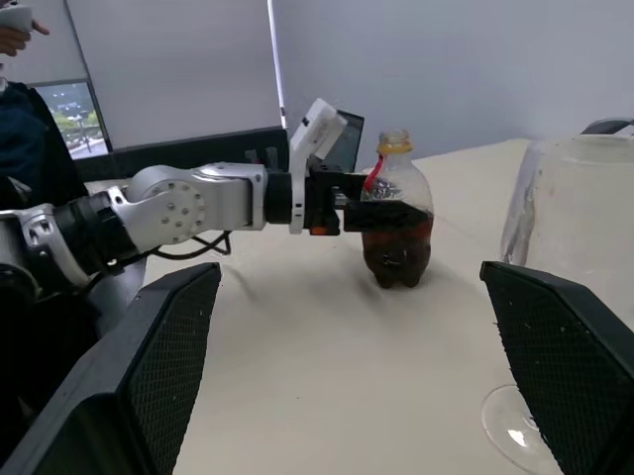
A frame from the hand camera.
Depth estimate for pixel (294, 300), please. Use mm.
Around 394 mm.
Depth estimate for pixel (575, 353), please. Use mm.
Around 69 mm.
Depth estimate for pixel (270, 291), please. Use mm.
Around 410 mm.
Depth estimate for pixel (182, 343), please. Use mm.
Around 75 mm.
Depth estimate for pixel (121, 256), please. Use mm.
Around 319 mm.
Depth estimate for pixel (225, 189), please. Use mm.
Around 330 mm.
